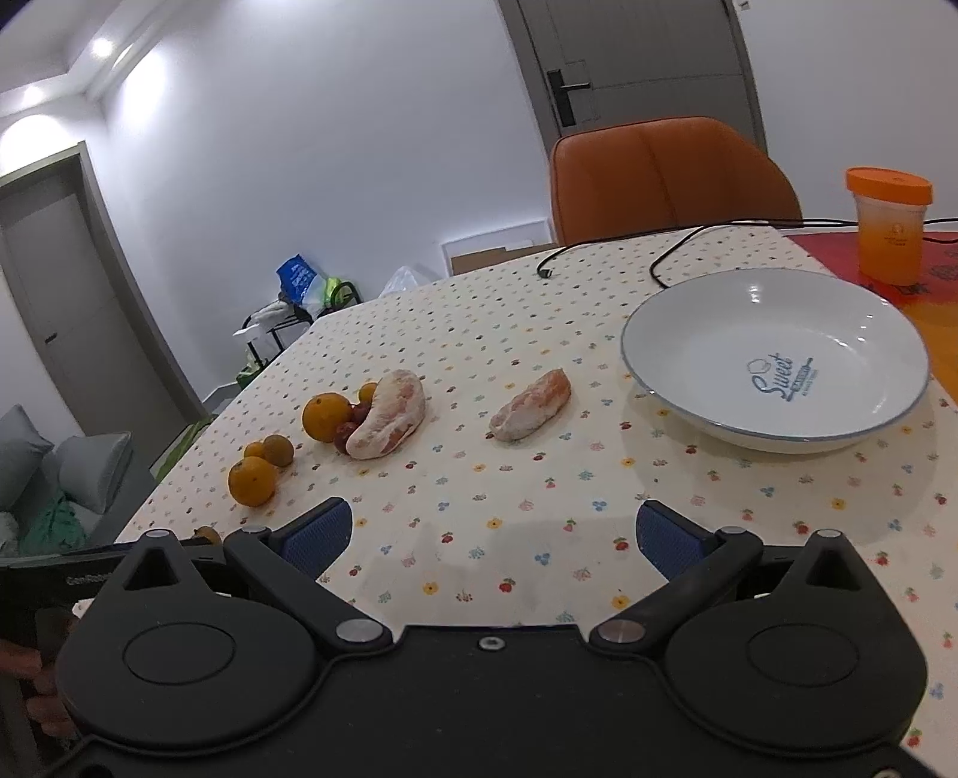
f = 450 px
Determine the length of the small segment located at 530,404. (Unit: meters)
0.06 m
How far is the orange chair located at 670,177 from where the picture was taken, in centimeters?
66 cm
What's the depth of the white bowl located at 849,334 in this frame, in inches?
9 in
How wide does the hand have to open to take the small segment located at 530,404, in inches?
1 in
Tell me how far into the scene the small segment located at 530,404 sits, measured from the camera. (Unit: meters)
0.28 m
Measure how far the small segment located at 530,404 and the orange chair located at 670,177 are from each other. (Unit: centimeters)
61 cm
